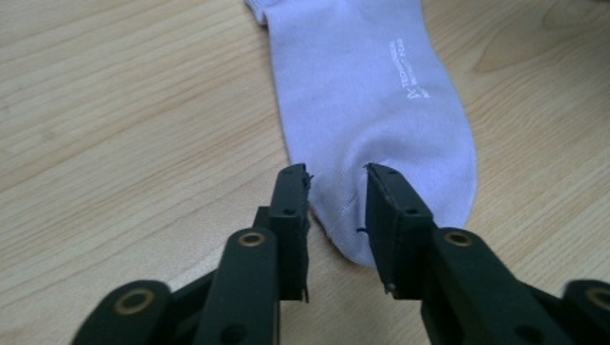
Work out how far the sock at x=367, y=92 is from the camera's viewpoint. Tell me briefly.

The estimated depth of the sock at x=367, y=92 from the camera is 13.7 cm.

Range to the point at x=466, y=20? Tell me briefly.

The point at x=466, y=20 sits 17.0 cm from the camera.

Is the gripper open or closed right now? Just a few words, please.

Partly open

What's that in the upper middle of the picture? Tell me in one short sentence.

It is a pale lavender sock with small white printing on it.

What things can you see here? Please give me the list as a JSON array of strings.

["sock", "wood-grain surface", "black robot gripper"]

